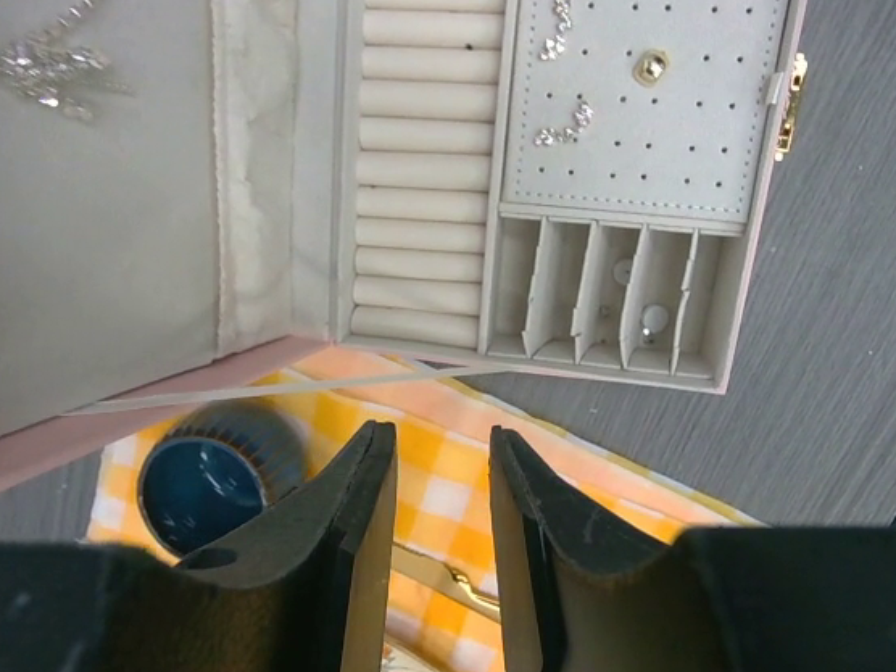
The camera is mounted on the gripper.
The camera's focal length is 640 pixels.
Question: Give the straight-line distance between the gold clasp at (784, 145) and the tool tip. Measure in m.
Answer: 0.185

